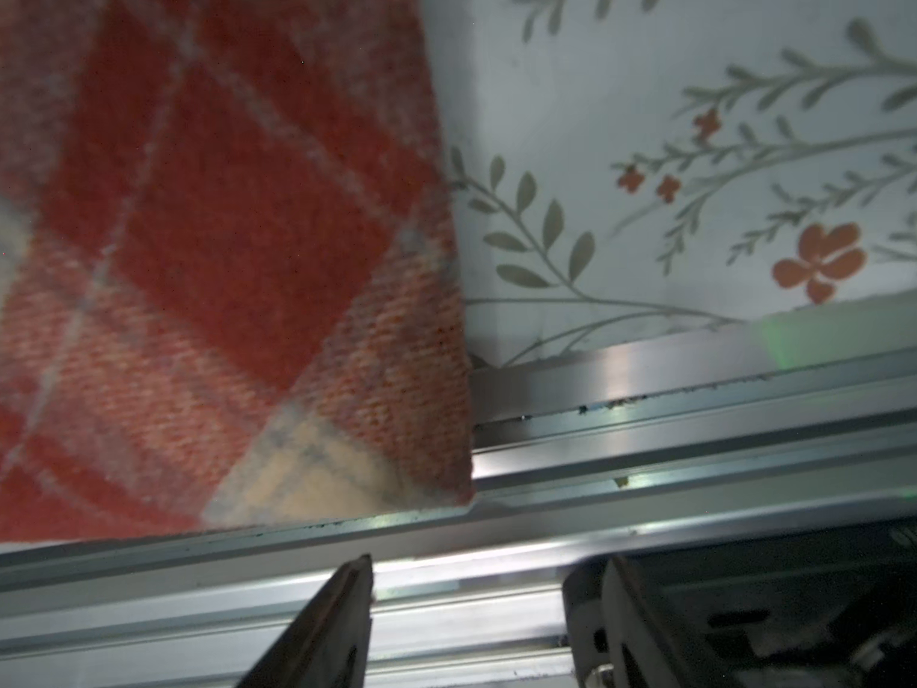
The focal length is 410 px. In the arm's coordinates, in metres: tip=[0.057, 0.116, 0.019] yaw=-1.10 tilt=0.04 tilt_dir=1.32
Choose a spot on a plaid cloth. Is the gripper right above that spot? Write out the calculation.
Plaid cloth: at (201, 360)
Going straight down, the gripper lands at: (503, 518)
Gap right in the image ≈ -0.064 m
Gap up in the image ≈ 0.049 m
Image right, in the arm's axes = (cos(yaw), sin(yaw)) = (cos(-1.10), sin(-1.10)) = (0.454, -0.891)
Image up, in the arm's axes = (-sin(yaw), cos(yaw)) = (0.891, 0.454)
Move = gap right * image right + gap up * image up = -0.064 * (0.454, -0.891) + 0.049 * (0.891, 0.454) = (0.015, 0.079) m
Target = tip + move = (0.057, 0.116) + (0.015, 0.079) = (0.072, 0.195) m
Distance to move = sqrt(0.015^2 + 0.079^2) = 0.080 m
Lined up (within 0.02 m)? 0.080 >= 0.02, so no
